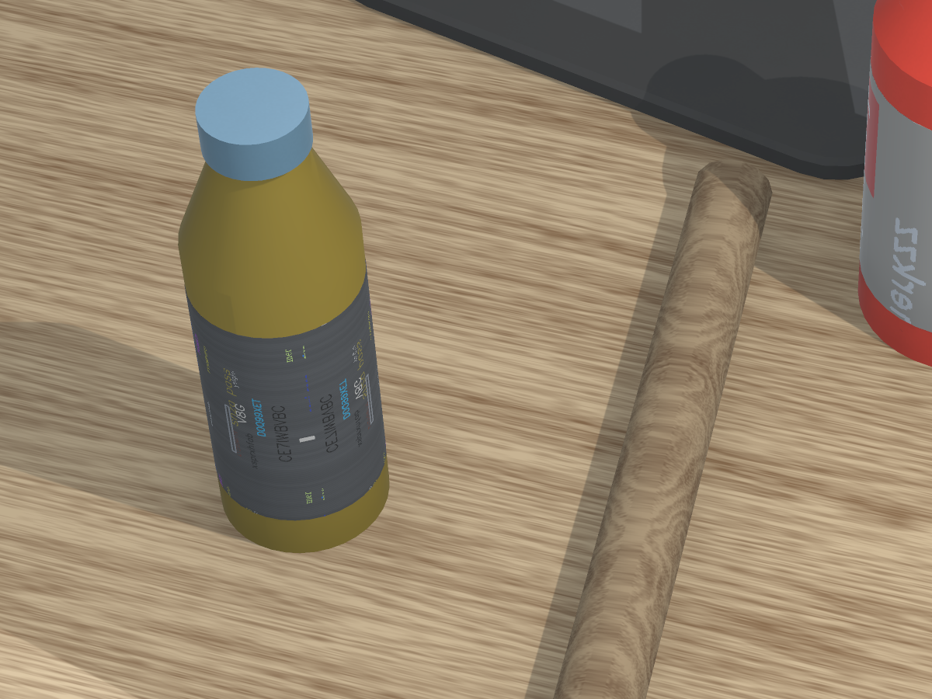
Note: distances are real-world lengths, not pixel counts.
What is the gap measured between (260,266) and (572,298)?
17.2 cm

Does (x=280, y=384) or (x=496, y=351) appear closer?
(x=280, y=384)

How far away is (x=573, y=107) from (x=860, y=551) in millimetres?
210

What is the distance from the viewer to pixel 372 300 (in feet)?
3.22

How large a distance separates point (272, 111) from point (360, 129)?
0.22 meters

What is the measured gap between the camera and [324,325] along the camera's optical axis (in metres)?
0.85

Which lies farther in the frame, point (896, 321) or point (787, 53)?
point (787, 53)

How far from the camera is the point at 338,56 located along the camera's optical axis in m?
1.06

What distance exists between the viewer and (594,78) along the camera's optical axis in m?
1.03

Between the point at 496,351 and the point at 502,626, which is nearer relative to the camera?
the point at 502,626

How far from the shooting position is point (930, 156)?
0.89m

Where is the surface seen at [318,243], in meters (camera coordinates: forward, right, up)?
(0.833, -0.039, 0.028)

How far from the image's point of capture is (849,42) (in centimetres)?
103.8

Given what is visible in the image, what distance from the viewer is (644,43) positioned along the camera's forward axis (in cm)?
104.3

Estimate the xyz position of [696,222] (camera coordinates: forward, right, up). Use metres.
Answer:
(0.964, 0.071, 0.039)

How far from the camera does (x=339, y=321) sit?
852mm

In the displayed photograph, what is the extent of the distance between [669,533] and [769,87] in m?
0.20
